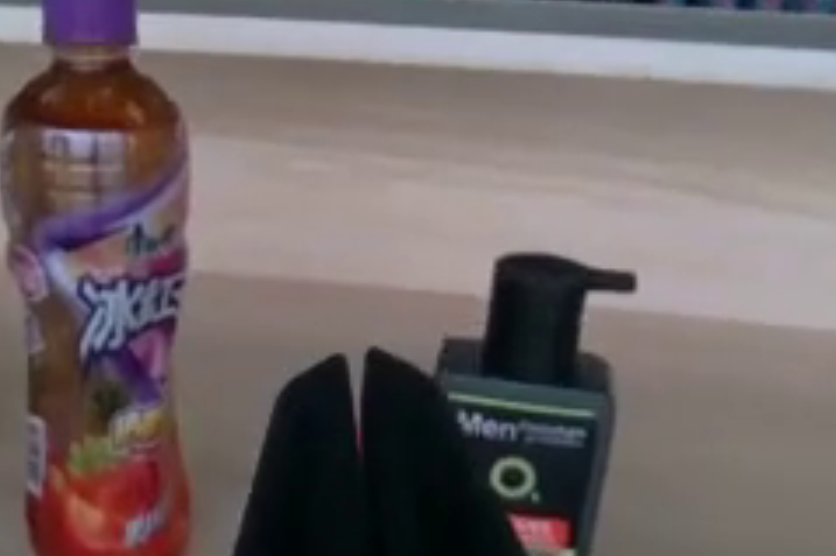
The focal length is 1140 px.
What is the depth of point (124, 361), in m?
0.386
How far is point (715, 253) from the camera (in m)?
0.643
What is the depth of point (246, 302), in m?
0.651
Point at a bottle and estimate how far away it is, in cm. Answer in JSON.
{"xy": [89, 124], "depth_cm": 35.0}
